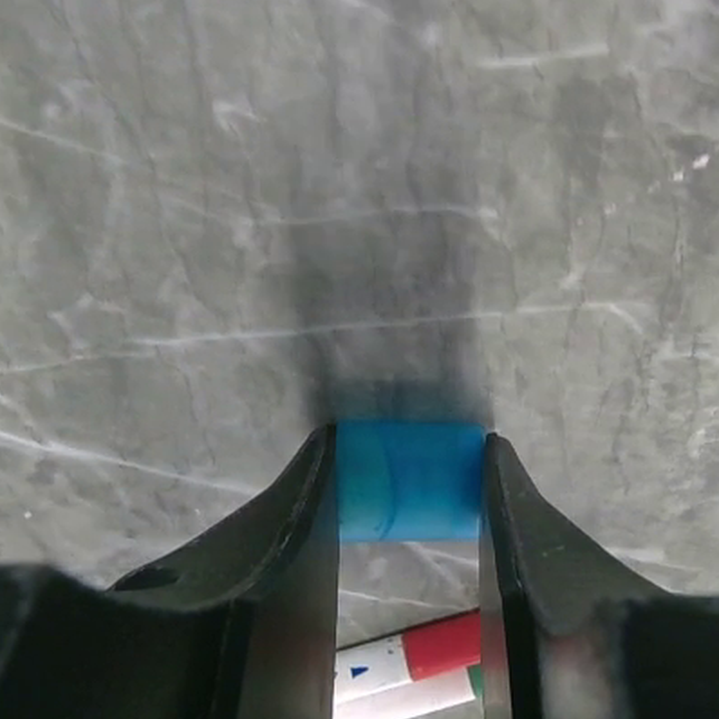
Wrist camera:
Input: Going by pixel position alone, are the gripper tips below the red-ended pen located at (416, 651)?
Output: no
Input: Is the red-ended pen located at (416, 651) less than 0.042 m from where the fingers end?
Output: no
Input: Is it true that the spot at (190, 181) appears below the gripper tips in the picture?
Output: no
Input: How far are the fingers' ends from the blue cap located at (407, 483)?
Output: about 1.0 cm
